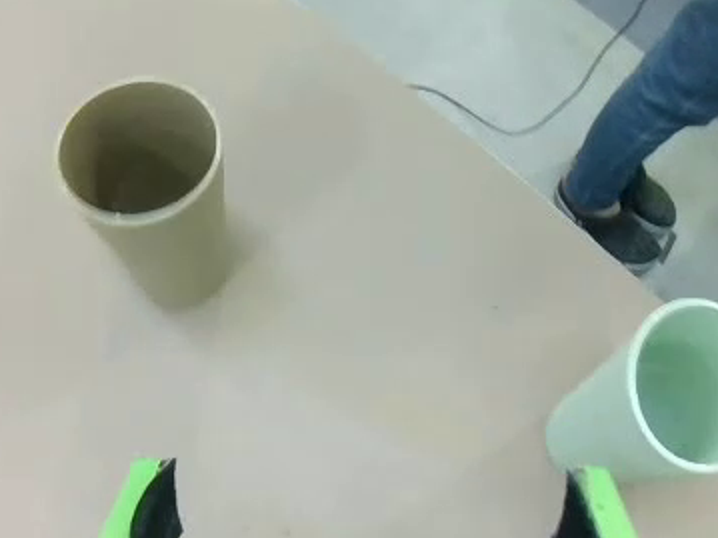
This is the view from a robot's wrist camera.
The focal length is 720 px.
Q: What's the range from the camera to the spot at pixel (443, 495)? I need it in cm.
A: 44.8
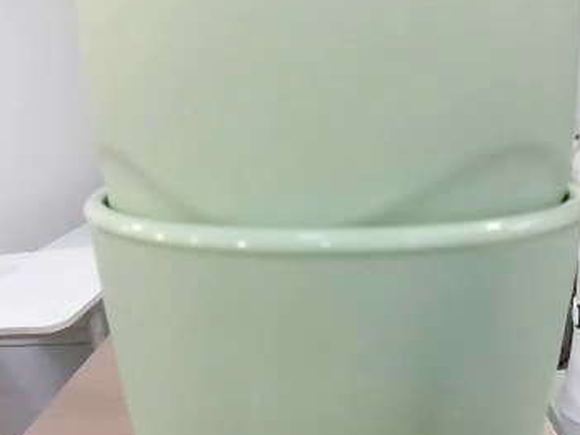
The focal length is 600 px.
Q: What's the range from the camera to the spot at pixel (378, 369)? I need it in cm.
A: 6.7
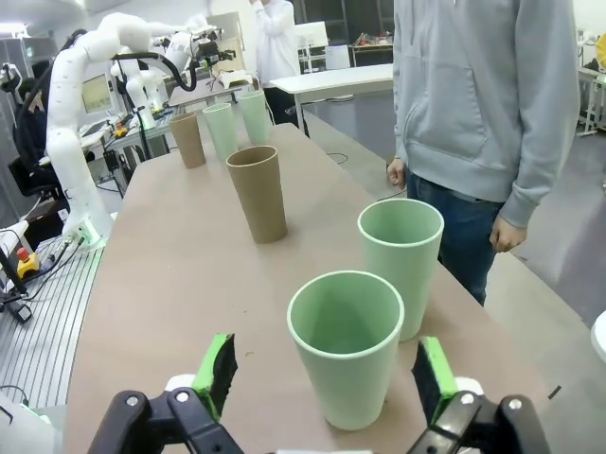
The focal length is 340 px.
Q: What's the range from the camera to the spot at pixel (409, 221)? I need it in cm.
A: 36.9
